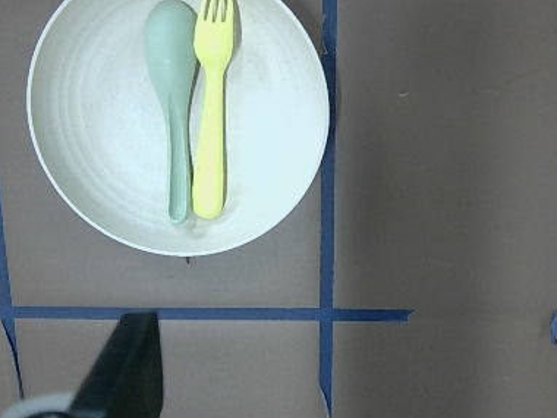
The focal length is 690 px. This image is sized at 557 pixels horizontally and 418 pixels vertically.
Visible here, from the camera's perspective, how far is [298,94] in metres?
0.46

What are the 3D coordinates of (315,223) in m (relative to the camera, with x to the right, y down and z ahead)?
(0.027, 0.010, 0.492)

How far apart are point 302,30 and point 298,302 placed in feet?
0.66

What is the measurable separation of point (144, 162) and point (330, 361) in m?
0.20

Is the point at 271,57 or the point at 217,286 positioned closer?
the point at 271,57

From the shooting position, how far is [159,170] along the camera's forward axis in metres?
0.49

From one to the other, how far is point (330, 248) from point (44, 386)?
9.66 inches

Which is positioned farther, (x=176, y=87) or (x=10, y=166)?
(x=10, y=166)

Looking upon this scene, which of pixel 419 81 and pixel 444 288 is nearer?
pixel 419 81

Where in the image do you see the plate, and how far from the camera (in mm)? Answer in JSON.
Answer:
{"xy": [98, 126], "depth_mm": 478}

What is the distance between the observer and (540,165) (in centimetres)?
46.5

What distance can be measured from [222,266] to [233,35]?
0.17m

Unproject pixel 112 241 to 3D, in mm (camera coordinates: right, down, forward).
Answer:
(-120, 23, 509)

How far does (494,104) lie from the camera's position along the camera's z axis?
1.493 feet

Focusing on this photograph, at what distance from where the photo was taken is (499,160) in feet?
1.53

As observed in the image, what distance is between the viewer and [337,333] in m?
0.52

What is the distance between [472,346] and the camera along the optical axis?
0.51m

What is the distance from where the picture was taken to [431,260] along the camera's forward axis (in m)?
0.49

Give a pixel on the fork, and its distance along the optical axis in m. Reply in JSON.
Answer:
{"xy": [211, 106], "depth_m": 0.458}
